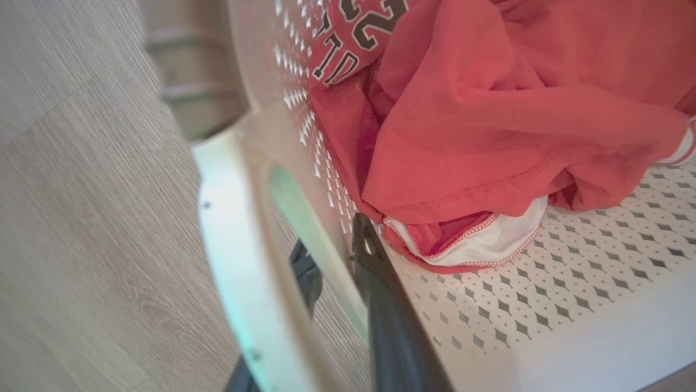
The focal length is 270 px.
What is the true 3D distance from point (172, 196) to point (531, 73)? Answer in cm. ~32.7 centimeters
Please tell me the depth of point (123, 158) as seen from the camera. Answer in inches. ~11.0 inches
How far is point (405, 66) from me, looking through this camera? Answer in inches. ~4.7 inches
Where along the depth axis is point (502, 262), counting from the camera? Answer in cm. ~16.8 centimeters
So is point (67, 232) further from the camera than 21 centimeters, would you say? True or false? true
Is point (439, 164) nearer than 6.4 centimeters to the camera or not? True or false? false
